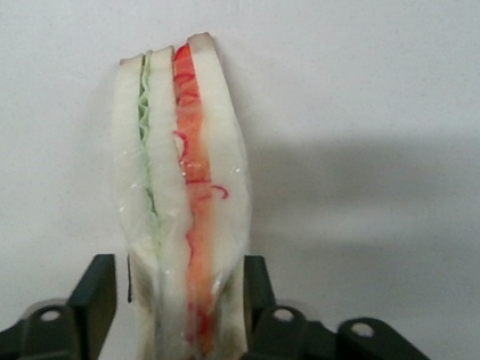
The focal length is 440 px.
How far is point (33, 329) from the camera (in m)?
0.109
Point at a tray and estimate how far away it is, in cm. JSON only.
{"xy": [416, 26], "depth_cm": 20.5}
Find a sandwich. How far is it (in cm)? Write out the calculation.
Pixel: (179, 198)
Edge pixels: (123, 225), (250, 213)
Apparent span = sqrt((250 - 123)**2 + (225 - 213)**2) = 128 px
Real span ~ 4.4 cm
Depth = focal length * real span / apparent span = 440 * 4.4 / 128 = 15.1 cm
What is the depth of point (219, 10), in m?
0.211
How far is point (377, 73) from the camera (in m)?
0.209
